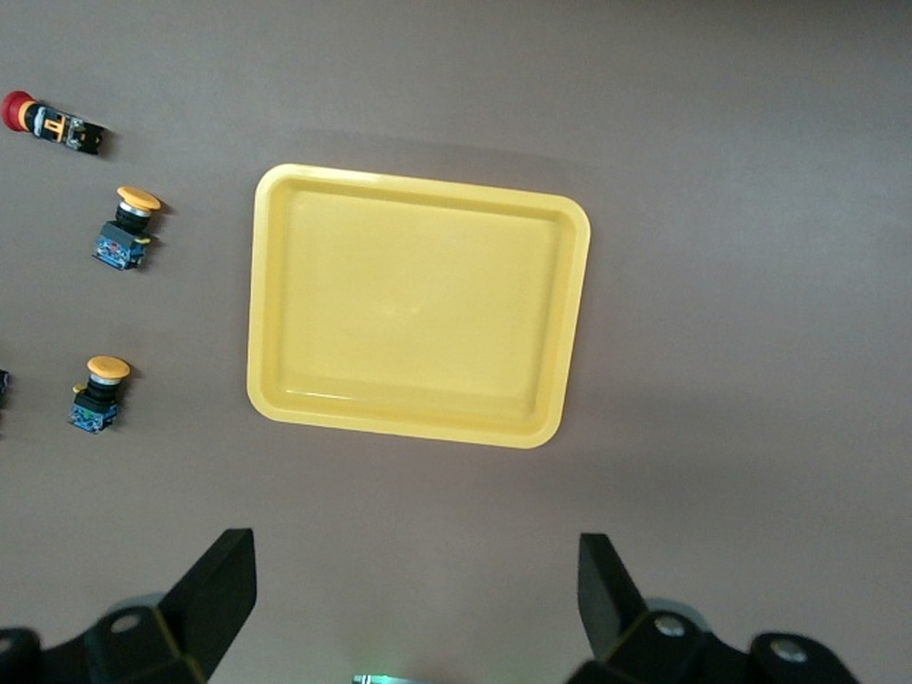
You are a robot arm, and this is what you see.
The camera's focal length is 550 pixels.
- Tell me the along-axis distance from the gripper's tips to the yellow tray @ 412,307. (Unit: mm)
= 437
- Looking down from my wrist, is the yellow tray @ 412,307 off to my left?
= Yes.
- Which direction along the image's vertical axis must the gripper shift to point at the yellow tray @ 412,307?
= up
